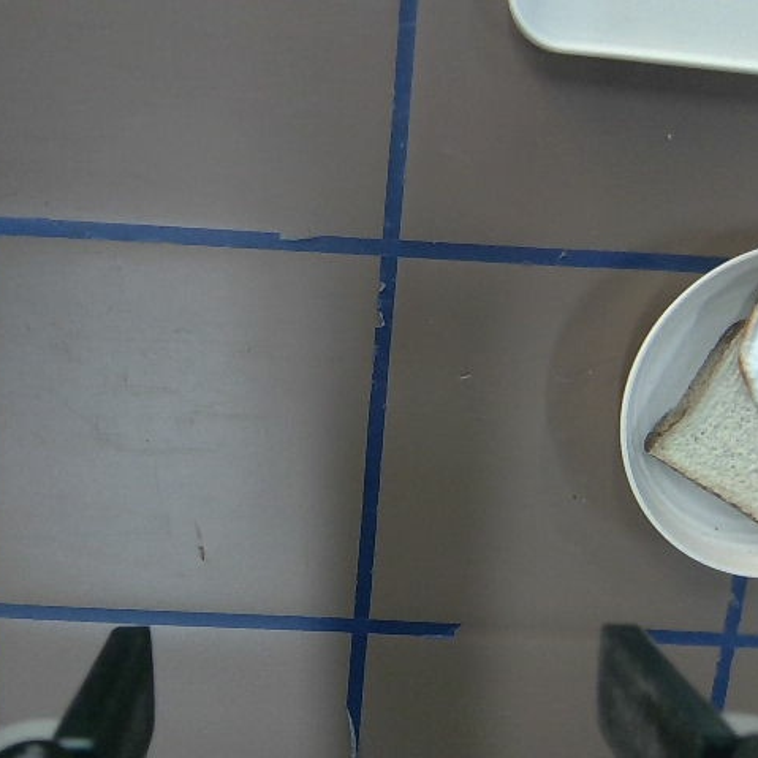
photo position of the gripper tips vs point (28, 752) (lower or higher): higher
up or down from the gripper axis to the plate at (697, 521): down
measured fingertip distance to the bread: 36.6 centimeters
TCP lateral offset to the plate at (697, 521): right 22.2 centimeters
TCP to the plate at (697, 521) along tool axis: 28.9 centimeters
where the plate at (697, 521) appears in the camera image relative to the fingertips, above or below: above
